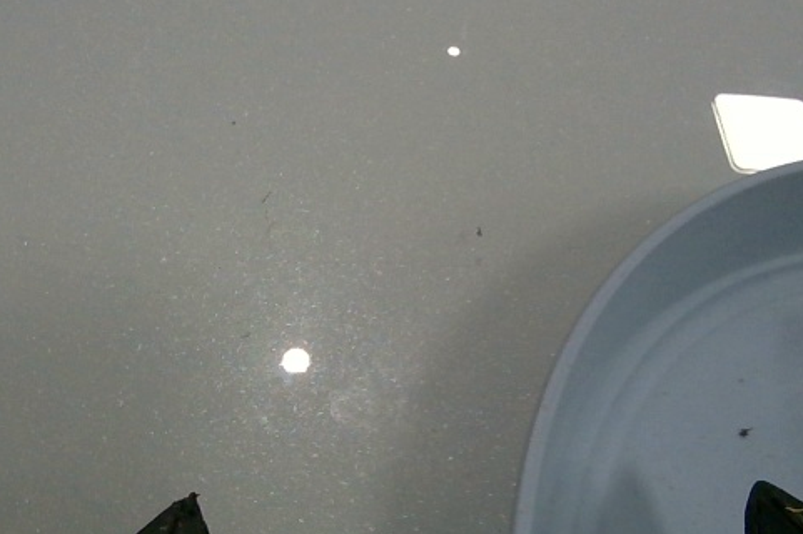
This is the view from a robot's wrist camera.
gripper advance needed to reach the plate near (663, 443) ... 0.03 metres
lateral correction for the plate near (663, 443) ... Right
